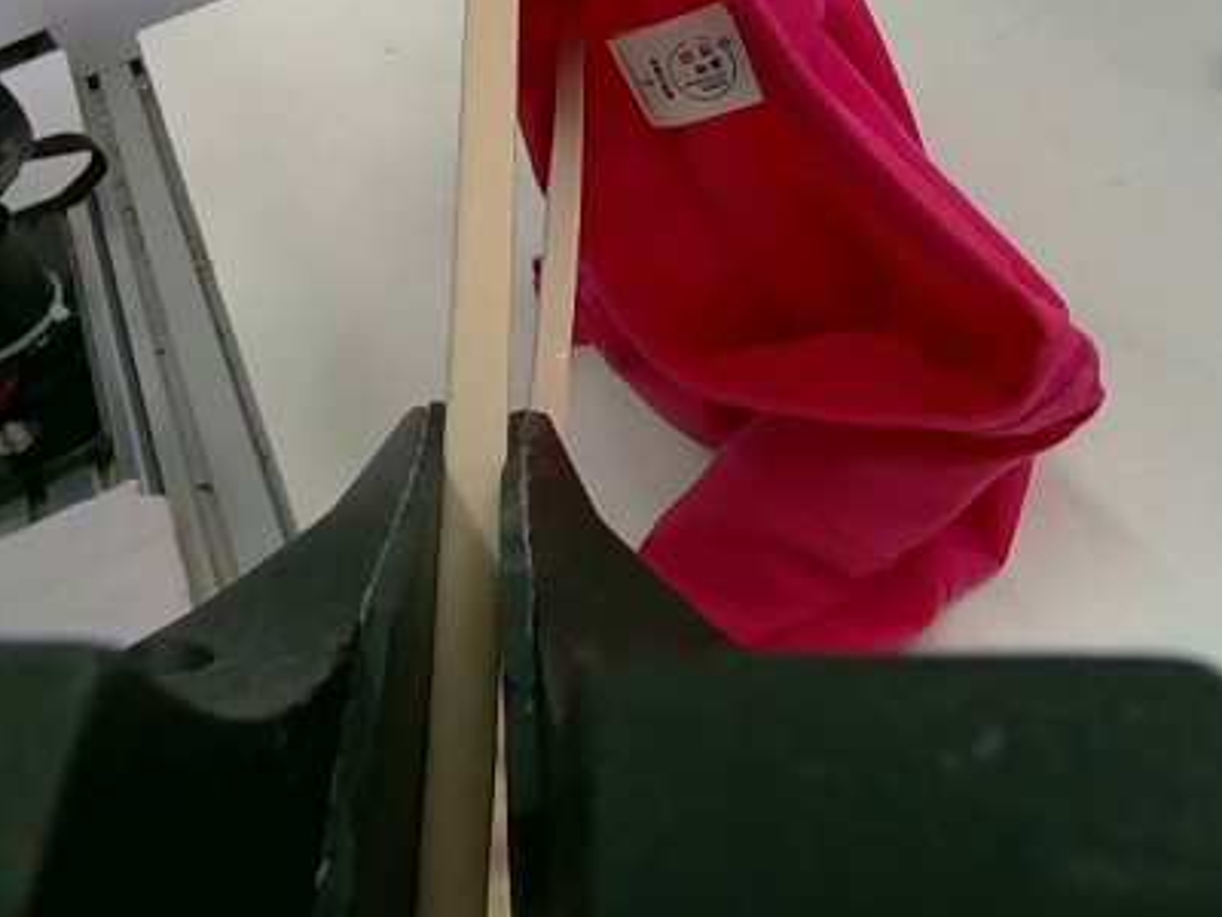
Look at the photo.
Q: the white label at pixel column 691, row 71 how wide
A: About 2.4 cm across.
Q: What distance separates the white label at pixel column 691, row 71 from the camera?
A: Looks like 22.7 cm.
